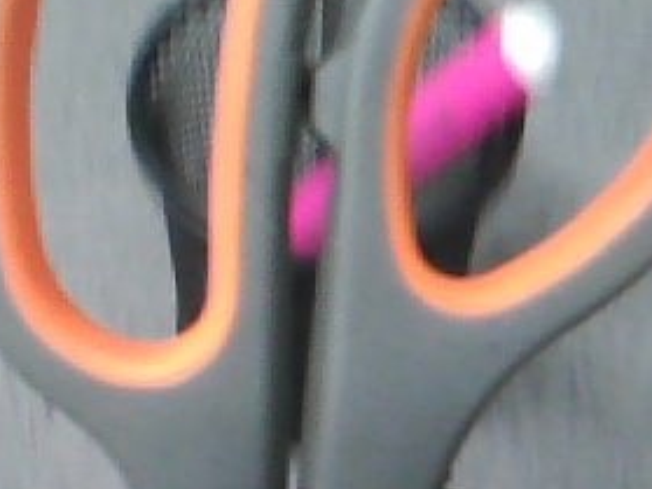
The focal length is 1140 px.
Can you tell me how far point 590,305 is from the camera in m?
0.111

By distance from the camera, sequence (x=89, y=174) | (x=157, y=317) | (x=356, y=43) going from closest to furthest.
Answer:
(x=356, y=43), (x=157, y=317), (x=89, y=174)

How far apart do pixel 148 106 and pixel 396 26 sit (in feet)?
0.537

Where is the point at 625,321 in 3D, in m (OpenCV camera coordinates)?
(0.088, 0.023, 0.341)

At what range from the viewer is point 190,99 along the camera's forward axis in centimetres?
26.9

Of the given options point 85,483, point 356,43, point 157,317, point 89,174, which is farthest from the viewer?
point 89,174

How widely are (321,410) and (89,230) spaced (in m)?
0.260

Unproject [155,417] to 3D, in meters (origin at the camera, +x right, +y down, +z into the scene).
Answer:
(-0.016, 0.017, 0.109)

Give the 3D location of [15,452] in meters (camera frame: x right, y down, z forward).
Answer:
(-0.086, 0.057, 0.312)

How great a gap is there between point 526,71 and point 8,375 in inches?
6.90

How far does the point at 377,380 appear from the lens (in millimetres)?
110

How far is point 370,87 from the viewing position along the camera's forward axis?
106 mm

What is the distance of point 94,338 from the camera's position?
112mm

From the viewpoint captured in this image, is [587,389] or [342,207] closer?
[342,207]

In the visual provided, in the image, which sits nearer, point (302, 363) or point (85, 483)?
point (302, 363)

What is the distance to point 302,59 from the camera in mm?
109

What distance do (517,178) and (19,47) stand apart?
27.9 centimetres

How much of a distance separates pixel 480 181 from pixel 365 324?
0.468ft

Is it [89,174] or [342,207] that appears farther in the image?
[89,174]

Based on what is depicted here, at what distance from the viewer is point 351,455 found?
0.357 feet

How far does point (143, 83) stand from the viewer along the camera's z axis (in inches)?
10.42

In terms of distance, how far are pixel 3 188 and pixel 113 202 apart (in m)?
0.258

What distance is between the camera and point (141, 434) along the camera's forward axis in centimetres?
11.0
